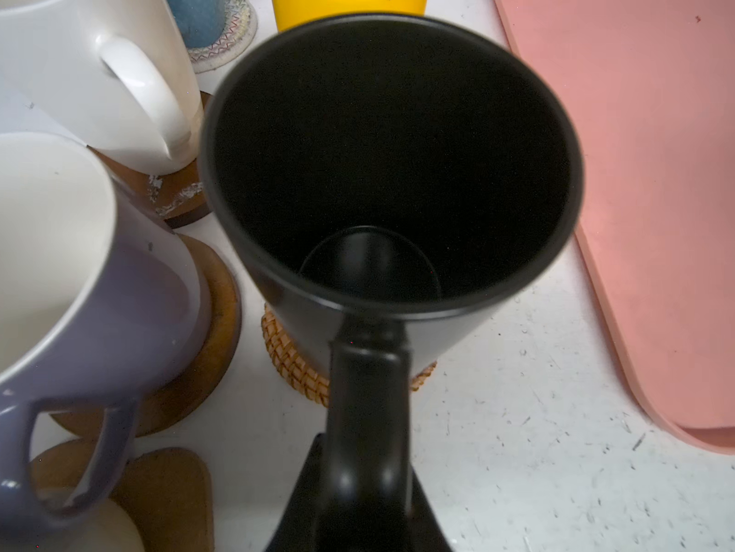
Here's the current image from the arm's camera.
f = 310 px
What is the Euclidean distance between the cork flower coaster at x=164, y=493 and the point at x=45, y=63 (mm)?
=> 181
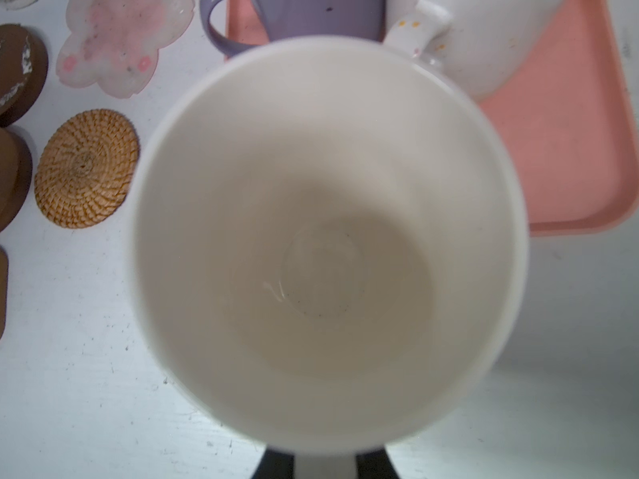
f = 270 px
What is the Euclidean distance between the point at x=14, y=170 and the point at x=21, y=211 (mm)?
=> 36
